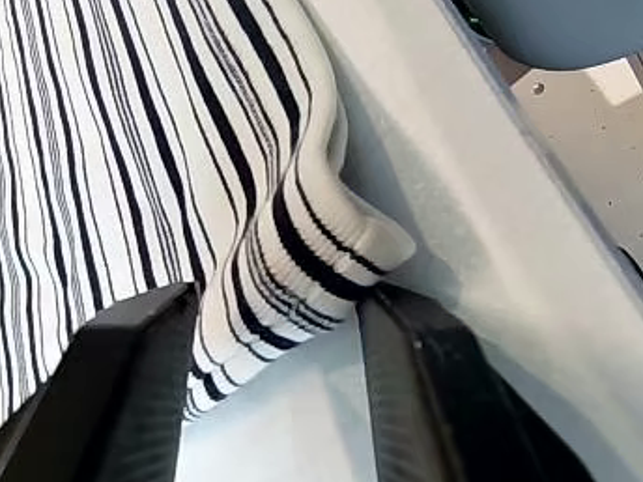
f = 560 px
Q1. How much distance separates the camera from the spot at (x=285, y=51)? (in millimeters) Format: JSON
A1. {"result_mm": 125}

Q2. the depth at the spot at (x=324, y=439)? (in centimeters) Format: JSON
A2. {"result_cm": 10.7}

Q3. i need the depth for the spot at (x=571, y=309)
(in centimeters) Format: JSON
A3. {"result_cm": 8.5}

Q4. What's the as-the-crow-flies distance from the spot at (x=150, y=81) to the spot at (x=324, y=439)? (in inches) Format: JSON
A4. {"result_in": 4.4}

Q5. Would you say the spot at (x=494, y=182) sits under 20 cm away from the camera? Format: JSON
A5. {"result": true}

